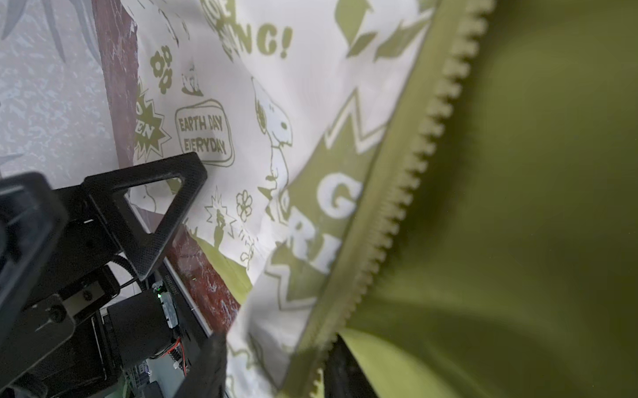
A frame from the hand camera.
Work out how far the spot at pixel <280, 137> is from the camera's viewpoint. About 11.2 centimetres
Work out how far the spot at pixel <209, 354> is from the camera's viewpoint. About 8.0 centimetres
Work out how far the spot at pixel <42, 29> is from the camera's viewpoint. About 36.2 centimetres
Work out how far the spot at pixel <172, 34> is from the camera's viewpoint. About 15.9 centimetres
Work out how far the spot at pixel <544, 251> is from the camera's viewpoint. About 7.0 centimetres
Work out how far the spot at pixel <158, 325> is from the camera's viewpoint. About 29.3 centimetres
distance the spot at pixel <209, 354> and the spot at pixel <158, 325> About 26.6 centimetres
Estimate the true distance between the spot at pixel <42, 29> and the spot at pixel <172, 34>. About 40.4 centimetres
